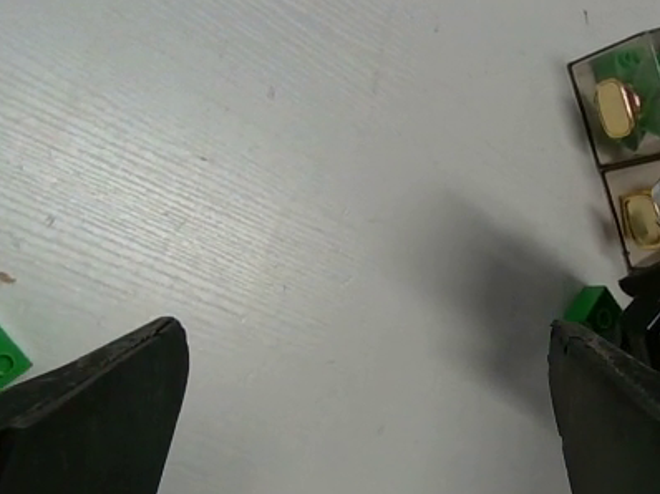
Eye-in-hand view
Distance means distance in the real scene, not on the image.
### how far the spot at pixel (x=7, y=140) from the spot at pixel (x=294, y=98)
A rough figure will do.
137 millimeters

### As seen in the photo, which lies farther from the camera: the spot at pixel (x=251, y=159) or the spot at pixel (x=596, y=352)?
The spot at pixel (x=251, y=159)

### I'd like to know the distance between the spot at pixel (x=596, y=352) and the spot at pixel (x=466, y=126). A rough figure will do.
304 millimeters

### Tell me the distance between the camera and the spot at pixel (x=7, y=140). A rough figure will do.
288 millimeters

